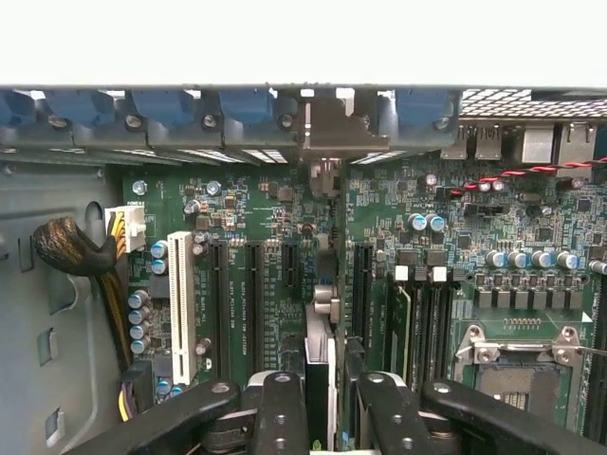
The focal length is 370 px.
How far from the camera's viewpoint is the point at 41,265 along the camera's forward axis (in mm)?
158

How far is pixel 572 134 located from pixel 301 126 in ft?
0.500

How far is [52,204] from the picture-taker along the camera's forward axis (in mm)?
164

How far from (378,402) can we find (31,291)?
14.5cm

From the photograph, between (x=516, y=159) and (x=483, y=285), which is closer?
(x=516, y=159)

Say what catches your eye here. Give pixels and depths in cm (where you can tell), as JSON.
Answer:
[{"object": "motherboard", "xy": [266, 237], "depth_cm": 21.4}, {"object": "gpu", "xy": [321, 356]}]

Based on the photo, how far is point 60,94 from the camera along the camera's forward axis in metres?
0.085

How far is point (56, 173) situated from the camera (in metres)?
0.165

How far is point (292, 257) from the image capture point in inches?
8.16

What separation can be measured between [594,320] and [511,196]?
0.301ft

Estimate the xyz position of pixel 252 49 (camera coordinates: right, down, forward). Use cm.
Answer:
(-0.8, -2.8, 5.7)

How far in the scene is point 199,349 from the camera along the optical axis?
0.211 m

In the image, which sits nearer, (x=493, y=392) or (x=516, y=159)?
(x=516, y=159)

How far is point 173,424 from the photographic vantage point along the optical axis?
0.085 m

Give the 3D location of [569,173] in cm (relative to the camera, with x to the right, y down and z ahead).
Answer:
(12.9, -2.8, 17.9)

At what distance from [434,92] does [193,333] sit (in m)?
0.185

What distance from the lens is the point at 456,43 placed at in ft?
0.185
